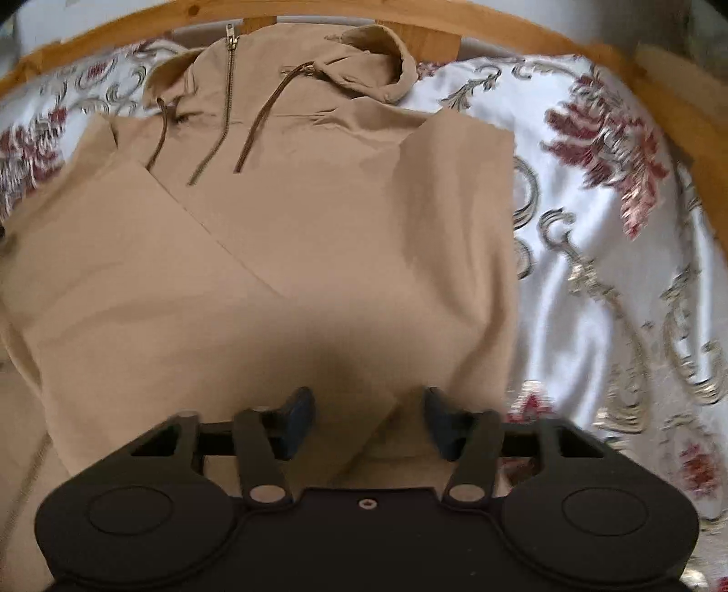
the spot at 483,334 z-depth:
17.4 cm
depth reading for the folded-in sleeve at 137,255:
21.5 cm
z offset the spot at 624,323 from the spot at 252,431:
9.9 cm
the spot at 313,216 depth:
23.2 cm
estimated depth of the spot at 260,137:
25.4 cm
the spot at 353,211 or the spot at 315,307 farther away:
The spot at 353,211
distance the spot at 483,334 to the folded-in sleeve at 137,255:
25.0 cm
